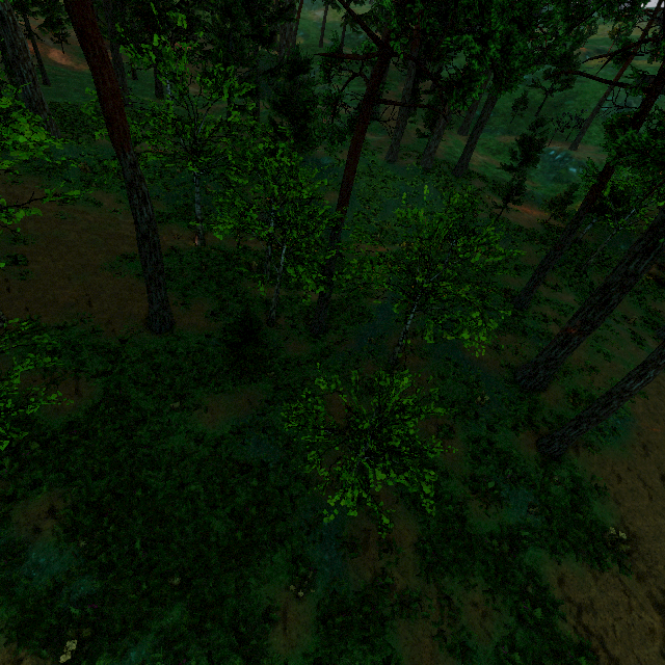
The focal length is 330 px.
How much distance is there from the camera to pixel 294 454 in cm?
1177

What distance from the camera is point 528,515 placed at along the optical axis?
37.2ft

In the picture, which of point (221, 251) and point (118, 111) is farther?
point (221, 251)

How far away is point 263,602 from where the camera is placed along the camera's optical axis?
8.73 metres

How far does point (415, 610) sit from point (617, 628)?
6.04m

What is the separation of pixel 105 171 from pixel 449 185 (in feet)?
84.8

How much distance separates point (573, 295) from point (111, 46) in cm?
4002

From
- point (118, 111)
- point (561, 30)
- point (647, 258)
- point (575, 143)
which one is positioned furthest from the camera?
point (575, 143)

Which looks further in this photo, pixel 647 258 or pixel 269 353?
pixel 269 353

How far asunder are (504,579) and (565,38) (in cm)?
1561

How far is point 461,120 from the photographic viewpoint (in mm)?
43688

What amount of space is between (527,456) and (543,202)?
28.2 metres

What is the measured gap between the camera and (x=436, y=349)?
16.9 meters

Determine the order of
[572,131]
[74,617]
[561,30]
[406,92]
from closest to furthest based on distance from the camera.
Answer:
[74,617], [561,30], [406,92], [572,131]

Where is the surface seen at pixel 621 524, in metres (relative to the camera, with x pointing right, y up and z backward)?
(10.26, -6.80, -11.79)

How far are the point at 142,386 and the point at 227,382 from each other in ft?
9.88

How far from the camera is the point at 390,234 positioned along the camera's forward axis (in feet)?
85.6

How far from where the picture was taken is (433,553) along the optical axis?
9.96 metres

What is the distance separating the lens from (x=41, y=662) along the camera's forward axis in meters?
7.15

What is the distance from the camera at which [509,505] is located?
11.5 meters

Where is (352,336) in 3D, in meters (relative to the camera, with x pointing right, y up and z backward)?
(1.07, -0.19, -17.59)

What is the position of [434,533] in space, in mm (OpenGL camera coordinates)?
(3249, -6382, -10555)

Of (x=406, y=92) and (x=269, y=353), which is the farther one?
(x=406, y=92)
